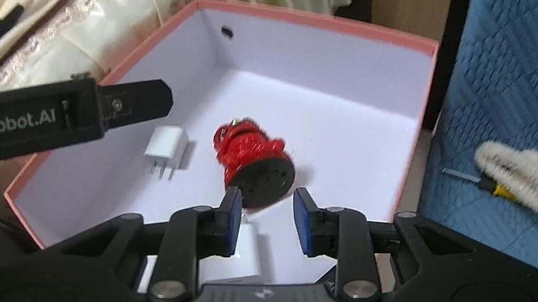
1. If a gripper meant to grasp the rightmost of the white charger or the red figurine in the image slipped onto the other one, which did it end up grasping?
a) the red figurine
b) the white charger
b
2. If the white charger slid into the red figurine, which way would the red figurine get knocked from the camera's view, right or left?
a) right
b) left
a
